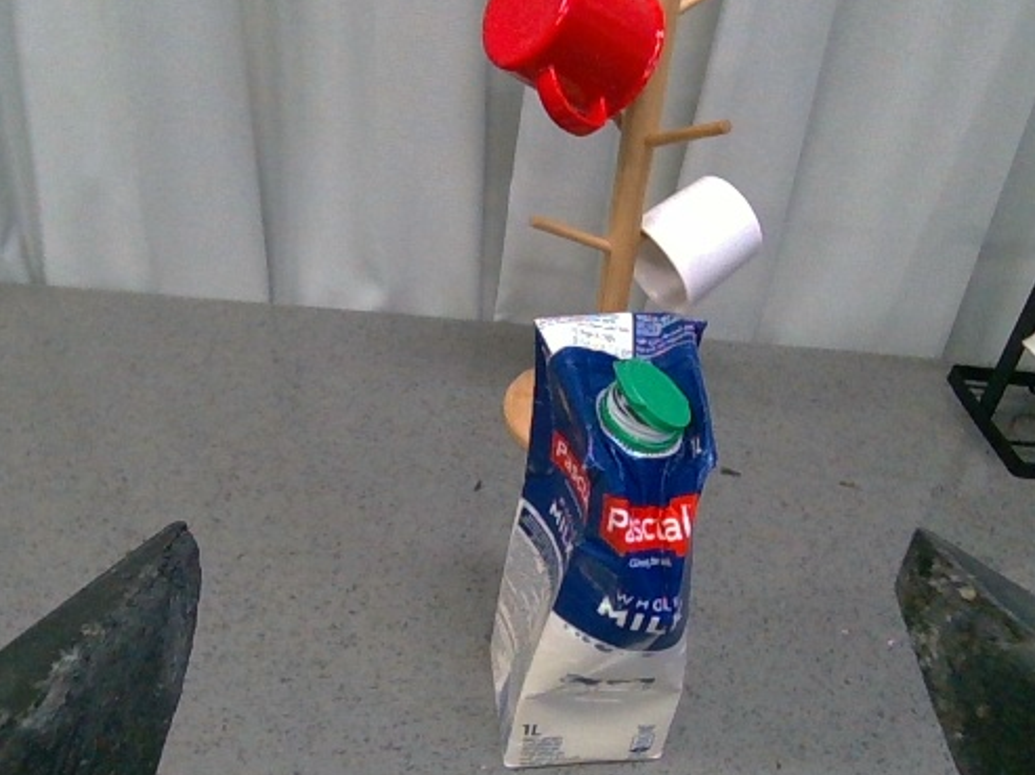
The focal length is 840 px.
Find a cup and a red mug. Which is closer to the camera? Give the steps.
Cup: at (702, 232), depth ≈ 52.2 cm
Red mug: at (580, 32), depth ≈ 40.8 cm
Comparison: 40.8 < 52.2
Closer to the camera: red mug
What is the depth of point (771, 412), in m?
0.637
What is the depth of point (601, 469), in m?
0.282
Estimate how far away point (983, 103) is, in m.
0.601
